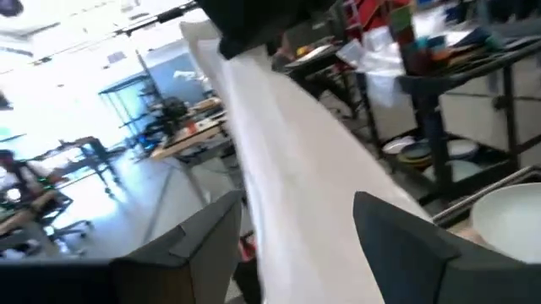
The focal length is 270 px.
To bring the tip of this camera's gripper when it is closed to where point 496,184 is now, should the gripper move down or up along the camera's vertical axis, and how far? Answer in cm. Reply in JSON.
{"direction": "down", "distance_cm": 4.0}

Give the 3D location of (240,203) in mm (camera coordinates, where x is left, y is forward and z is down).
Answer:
(12, 103, 19)

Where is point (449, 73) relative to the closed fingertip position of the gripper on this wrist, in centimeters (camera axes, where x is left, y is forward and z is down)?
(-73.0, 102.9, -35.8)

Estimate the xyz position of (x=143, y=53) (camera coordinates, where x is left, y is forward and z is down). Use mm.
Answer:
(2281, 4781, -1775)

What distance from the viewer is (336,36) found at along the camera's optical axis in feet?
9.07

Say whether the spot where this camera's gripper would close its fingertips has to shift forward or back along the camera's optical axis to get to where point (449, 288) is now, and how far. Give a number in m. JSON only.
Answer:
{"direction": "back", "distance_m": 0.052}

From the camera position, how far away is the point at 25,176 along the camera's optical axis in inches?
122.35

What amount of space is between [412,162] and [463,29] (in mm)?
779

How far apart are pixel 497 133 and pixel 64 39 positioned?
5987mm

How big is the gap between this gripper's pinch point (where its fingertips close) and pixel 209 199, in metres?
3.04

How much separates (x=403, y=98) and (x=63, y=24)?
542.3cm

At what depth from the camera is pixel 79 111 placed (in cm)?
489.7

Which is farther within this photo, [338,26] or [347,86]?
[347,86]

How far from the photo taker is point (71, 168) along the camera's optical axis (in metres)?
4.88

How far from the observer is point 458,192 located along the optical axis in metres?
1.45

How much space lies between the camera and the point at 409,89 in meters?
1.32

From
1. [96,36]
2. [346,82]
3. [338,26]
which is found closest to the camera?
[338,26]

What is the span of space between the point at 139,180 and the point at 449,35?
4.98m

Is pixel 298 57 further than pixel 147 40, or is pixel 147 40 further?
pixel 147 40

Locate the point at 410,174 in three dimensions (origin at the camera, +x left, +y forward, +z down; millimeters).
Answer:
(-891, 1767, 130)

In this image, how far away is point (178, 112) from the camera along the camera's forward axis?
277.7cm

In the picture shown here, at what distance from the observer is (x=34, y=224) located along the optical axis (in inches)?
108.08

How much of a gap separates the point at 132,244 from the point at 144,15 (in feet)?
12.46

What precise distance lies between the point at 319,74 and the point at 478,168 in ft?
6.08

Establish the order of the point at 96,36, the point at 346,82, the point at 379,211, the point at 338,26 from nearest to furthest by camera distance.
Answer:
the point at 379,211
the point at 338,26
the point at 346,82
the point at 96,36

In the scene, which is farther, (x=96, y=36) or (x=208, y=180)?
(x=96, y=36)

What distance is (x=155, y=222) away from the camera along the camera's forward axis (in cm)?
310.6
